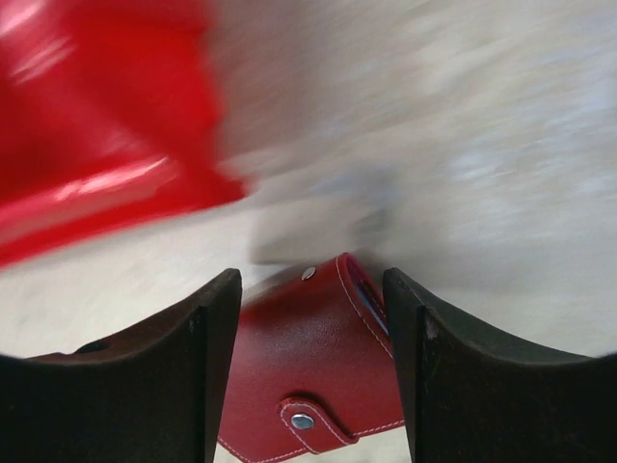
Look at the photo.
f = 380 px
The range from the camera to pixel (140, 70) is 5.1 inches.
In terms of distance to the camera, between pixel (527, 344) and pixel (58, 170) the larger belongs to pixel (58, 170).
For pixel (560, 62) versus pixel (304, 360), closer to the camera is pixel (560, 62).
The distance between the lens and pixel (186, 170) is 5.5 inches.
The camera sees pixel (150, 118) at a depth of 5.3 inches.
